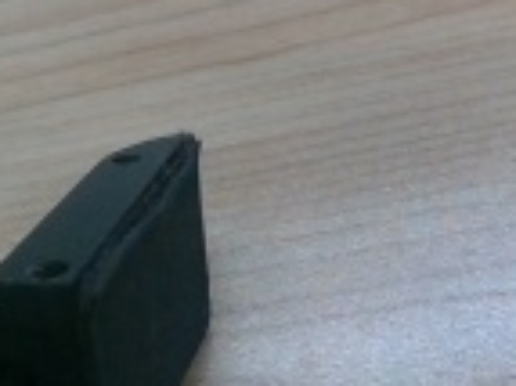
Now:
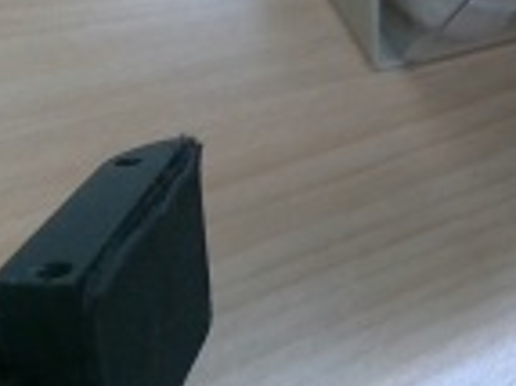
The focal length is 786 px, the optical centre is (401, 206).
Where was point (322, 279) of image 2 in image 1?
out of view
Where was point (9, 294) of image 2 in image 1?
on the gripper
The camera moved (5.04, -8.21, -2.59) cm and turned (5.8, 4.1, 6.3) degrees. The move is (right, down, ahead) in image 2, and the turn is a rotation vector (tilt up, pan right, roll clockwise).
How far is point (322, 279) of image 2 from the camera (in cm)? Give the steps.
In image 1: out of view, so can't triangulate
Estimated depth ≈ 20.3 cm
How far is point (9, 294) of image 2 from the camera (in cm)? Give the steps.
In image 1: it moves with the camera, so can't triangulate
Estimated depth ≈ 6.7 cm
